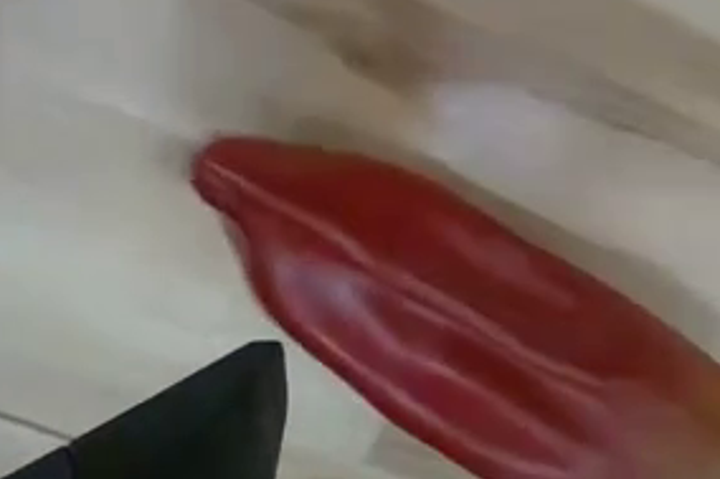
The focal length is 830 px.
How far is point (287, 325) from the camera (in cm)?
15.0
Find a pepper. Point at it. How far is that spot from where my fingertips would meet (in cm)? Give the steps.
Where the fingertips would meet: at (558, 383), depth ≈ 10.9 cm
Pepper: at (503, 356), depth ≈ 14.7 cm
Ahead = object depth − fingertip depth = 14.7 − 10.9 = 3.8 cm
Right of the fingertips ≈ -0.6 cm
Down from the fingertips ≈ 0.2 cm
Total distance = √(ahead² + right² + down²) = √(3.8² + (-0.6)² + 0.2²) = 3.9 cm
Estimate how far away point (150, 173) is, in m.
0.169
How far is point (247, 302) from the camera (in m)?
0.180
